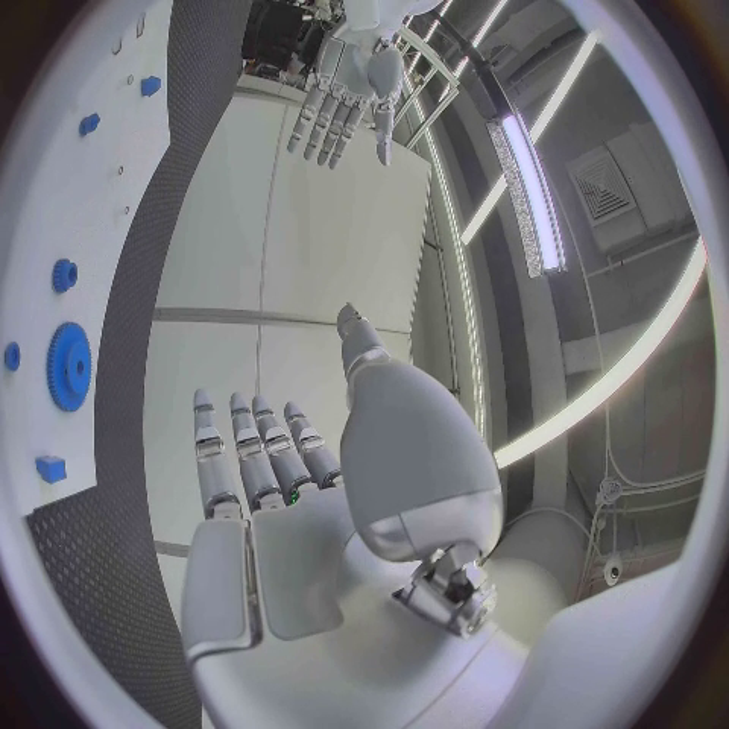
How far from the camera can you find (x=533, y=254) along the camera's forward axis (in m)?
0.386

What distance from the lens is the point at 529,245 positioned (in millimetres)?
390
